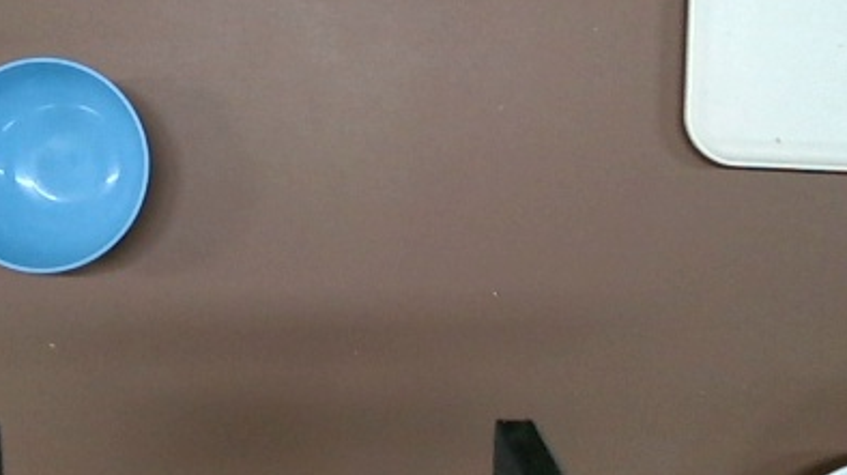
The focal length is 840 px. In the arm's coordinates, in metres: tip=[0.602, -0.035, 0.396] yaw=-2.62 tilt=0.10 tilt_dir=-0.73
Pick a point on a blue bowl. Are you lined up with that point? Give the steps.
Blue bowl: pixel (41, 166)
Going straight down, the gripper lands at: (307, 216)
Gap right in the picture ≈ -0.178 m
Gap up in the picture ≈ 0.038 m
Picture right, in the arm's axes = (cos(yaw), sin(yaw)) = (cos(-2.62), sin(-2.62)) = (-0.867, -0.498)
Picture up, in the arm's axes = (-sin(yaw), cos(yaw)) = (0.498, -0.867)
Move = gap right × picture right + gap up × picture up = -0.178 × (-0.867, -0.498) + 0.038 × (0.498, -0.867) = (0.173, 0.056) m
Target = tip + move = (0.602, -0.035) + (0.173, 0.056) = (0.775, 0.021) m
Distance to move = √(0.173² + 0.056²) = 0.182 m
Lined up (within 0.02 m)? 0.182 ≥ 0.02, so no
